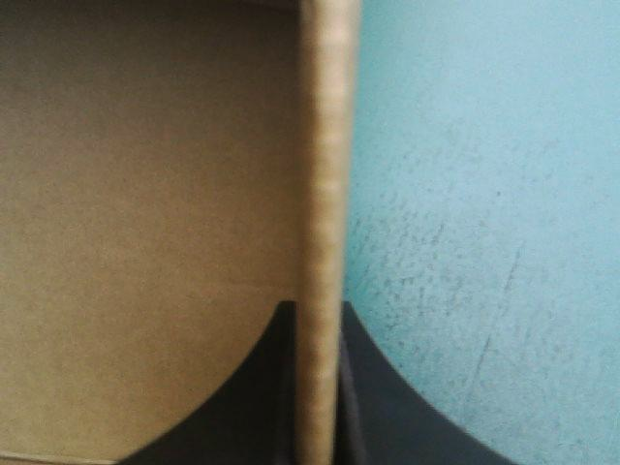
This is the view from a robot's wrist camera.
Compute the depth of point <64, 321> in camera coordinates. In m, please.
0.185 metres
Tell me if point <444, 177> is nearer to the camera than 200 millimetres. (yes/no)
no
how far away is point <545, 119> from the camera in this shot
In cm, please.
31.0 centimetres
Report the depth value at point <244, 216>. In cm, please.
17.2 centimetres
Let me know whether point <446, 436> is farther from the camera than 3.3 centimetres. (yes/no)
yes
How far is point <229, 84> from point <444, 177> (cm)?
18.7 centimetres
